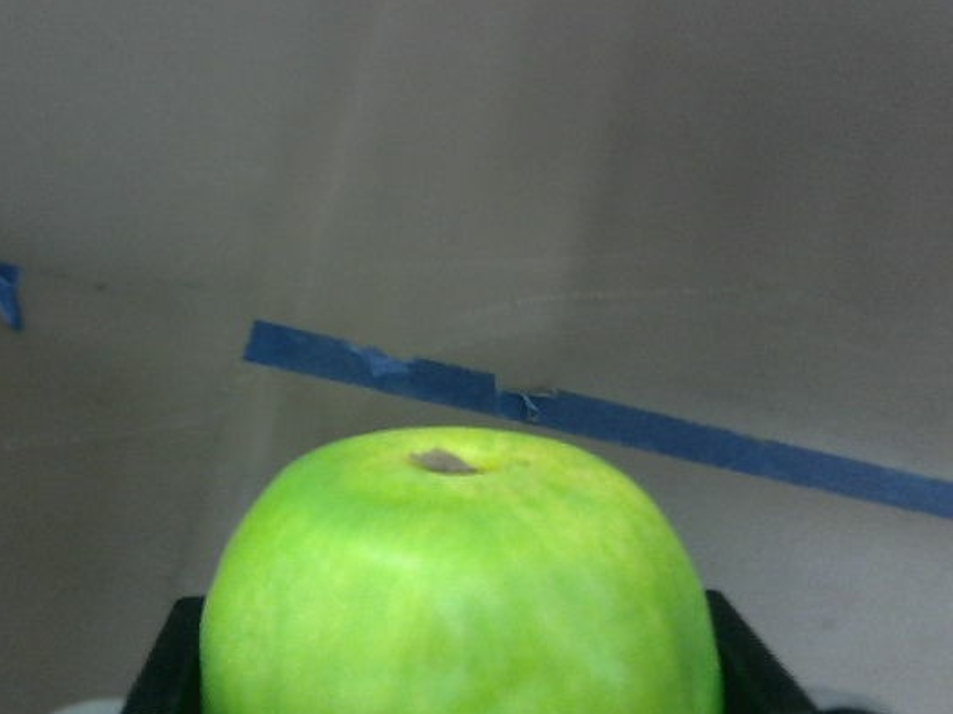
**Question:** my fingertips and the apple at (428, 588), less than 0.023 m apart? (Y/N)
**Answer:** N

